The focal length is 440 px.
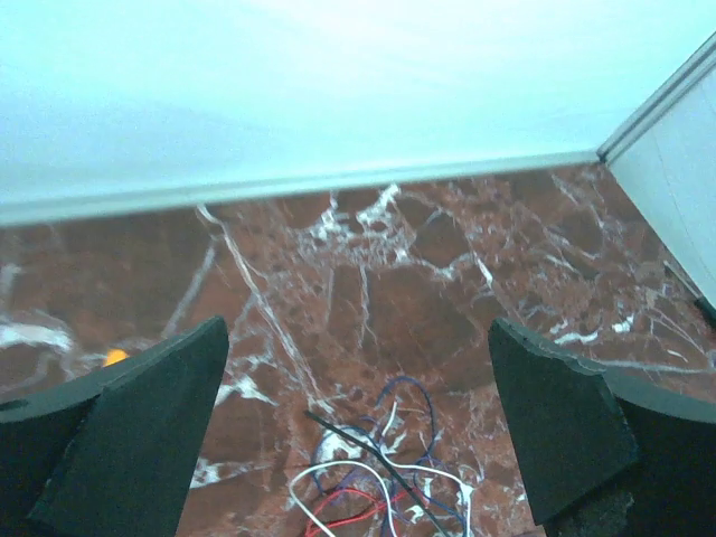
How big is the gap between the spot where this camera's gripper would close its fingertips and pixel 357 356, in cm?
31.5

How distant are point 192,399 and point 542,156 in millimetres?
741

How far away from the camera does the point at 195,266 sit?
45.5 centimetres

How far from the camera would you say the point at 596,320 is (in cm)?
57.7

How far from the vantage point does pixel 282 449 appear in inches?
15.38

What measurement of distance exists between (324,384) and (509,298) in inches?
10.53

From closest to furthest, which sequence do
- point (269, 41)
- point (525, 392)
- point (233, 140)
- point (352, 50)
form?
point (525, 392) < point (269, 41) < point (352, 50) < point (233, 140)

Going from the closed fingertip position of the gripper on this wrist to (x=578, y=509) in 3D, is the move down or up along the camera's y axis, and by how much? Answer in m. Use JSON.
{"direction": "down", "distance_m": 0.031}

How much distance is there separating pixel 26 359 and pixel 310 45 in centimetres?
37.3

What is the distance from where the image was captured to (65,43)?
0.328 m

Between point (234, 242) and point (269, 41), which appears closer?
point (269, 41)

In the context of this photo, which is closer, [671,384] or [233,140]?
[233,140]

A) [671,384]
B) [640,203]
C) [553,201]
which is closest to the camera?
[671,384]

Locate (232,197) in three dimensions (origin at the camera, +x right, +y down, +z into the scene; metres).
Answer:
(-0.149, -0.085, 0.512)

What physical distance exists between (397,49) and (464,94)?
0.135 meters

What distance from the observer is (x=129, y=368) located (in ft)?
0.317

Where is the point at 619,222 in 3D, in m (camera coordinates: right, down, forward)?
(0.419, -0.077, 0.700)

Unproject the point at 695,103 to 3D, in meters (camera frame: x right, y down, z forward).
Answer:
(0.530, -0.263, 0.684)

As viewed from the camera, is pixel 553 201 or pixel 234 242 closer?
pixel 234 242

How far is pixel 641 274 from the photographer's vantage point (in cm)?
65.0

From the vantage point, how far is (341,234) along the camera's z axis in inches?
20.89

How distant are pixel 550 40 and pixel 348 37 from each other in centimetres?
26.2

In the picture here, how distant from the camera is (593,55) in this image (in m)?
0.567

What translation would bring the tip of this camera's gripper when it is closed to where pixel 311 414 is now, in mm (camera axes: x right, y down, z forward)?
(-39, 119, 264)

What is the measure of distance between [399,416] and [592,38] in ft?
1.667

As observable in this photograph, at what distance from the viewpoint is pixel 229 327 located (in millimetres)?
433

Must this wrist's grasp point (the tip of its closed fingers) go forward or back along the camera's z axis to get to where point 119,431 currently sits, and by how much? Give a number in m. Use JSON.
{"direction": "back", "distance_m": 0.067}
